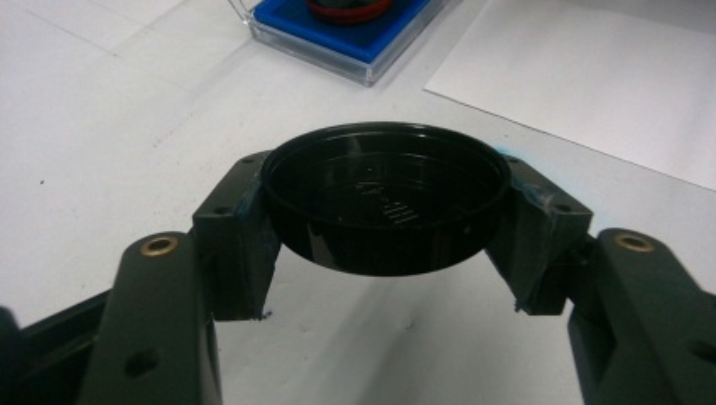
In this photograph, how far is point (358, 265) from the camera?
0.073m

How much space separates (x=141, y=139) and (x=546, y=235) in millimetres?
190

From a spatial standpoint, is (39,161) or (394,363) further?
(39,161)

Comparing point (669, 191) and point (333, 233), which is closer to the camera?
point (333, 233)

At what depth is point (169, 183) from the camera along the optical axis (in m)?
0.170

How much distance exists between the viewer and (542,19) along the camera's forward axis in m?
0.212

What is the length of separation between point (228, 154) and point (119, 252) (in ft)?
0.207

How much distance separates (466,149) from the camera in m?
0.101

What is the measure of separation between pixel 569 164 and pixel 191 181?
171 millimetres

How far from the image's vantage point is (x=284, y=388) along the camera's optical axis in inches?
4.79

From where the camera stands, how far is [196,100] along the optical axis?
198 millimetres

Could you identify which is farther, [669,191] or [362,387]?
[669,191]

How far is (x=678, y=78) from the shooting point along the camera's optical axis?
0.593ft

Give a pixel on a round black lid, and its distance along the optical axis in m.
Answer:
[385,198], 0.103 m

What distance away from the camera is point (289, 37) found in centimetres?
20.4

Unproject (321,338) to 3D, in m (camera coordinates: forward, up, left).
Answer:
(0.129, -0.048, 0.012)

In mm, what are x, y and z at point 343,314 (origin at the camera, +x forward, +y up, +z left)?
(133, -41, 5)

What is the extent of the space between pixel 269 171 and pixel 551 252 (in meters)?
0.067
